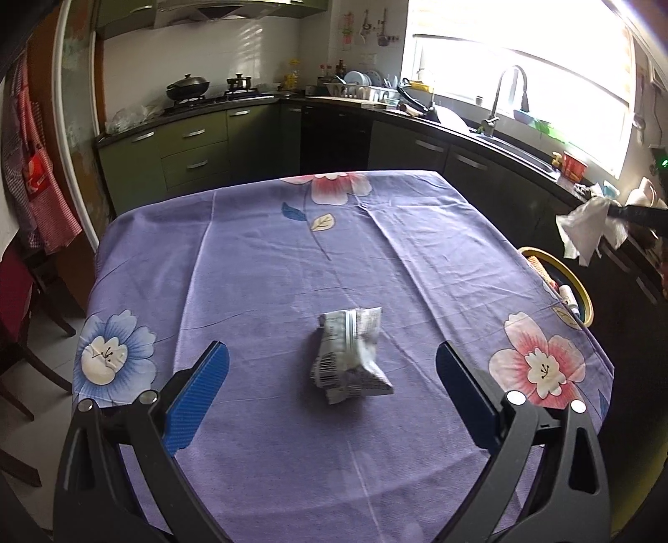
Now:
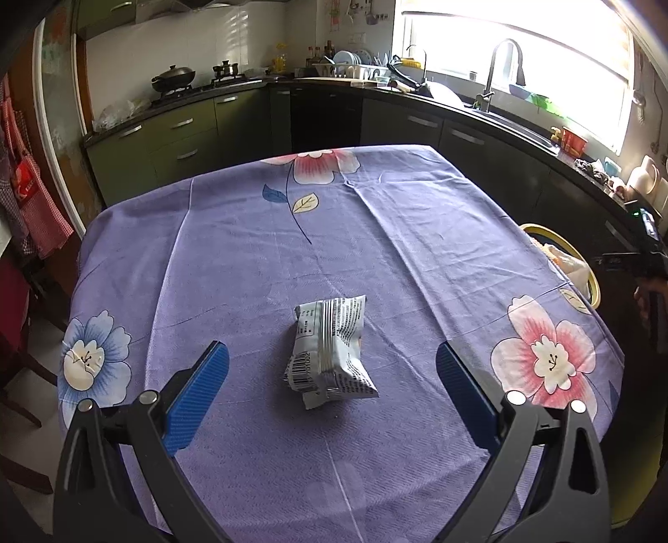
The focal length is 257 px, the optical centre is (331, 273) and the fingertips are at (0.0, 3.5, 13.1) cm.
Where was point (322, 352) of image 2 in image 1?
[346, 353]
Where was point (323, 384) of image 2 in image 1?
[345, 382]
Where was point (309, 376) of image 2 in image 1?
[335, 373]
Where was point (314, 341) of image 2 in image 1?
[339, 344]
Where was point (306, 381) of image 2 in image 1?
[331, 379]
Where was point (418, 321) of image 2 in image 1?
[425, 331]
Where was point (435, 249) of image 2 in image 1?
[440, 269]
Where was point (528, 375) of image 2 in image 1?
[522, 381]
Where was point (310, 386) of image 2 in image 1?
[334, 383]
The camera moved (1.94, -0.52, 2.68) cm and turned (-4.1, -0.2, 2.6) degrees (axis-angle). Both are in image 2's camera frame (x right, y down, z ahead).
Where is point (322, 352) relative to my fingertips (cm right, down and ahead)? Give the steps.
In image 1: (346, 353)
Lens distortion: small
With the camera's turn undone = (346, 353) rotated by (4.1, 0.2, -2.6) degrees = (350, 332)
Disparity in x = 350 - 322 = 28 px
Pixels from centre = 350 - 331 = 19 px
Depth = (focal length · move right - pixels from centre · move ahead) / disparity = (257 · 1.94 - 19 · 2.68) / 28 = (498.58 - 50.92) / 28 = 447.66 / 28 = 16.0 cm
Right of the camera ≈ -0.6 cm
Down from the camera ≈ 5.1 cm
Offset = (right, down, depth) - fingertips = (-0.6, 5.1, 16.0) - (0.0, 3.5, 13.1) = (-0.6, 1.6, 2.9) cm
If I closed now, would that point be between the fingertips? no
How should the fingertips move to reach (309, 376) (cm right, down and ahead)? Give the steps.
In image 1: (335, 373)
Lens distortion: small
With the camera's turn undone = (335, 373) rotated by (4.1, 0.2, -2.6) degrees = (340, 352)
Disparity in x = 340 - 309 = 31 px
Pixels from centre = 340 - 331 = 9 px
Depth = (focal length · move right - pixels from centre · move ahead) / disparity = (257 · 1.94 - 9 · 2.68) / 31 = (498.58 - 24.12) / 31 = 474.46 / 31 = 15.3 cm
Right of the camera ≈ -1.4 cm
Down from the camera ≈ 6.4 cm
Offset = (right, down, depth) - fingertips = (-1.4, 6.4, 15.3) - (0.0, 3.5, 13.1) = (-1.4, 2.9, 2.2) cm
If I closed now, would that point be between the fingertips? no
